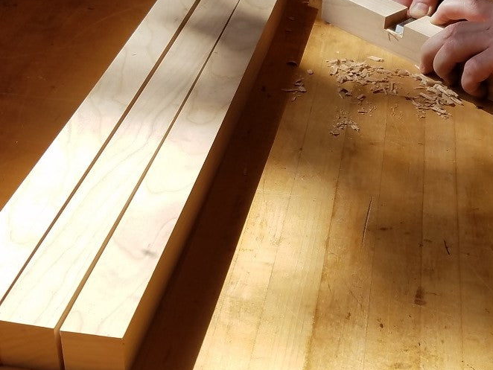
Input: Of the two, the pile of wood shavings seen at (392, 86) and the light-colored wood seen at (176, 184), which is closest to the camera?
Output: The light-colored wood
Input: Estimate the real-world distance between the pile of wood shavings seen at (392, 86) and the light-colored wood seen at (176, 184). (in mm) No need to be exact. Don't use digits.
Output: Three hundred four millimetres
